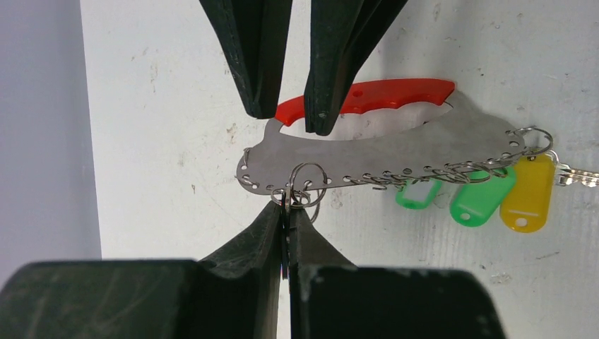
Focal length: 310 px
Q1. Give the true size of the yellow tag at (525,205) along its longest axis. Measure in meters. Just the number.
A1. 0.042

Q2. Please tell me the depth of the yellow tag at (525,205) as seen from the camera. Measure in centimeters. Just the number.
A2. 17.4

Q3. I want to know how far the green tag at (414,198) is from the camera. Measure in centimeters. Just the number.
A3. 20.5

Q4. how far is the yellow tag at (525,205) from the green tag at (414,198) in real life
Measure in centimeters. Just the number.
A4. 6.1

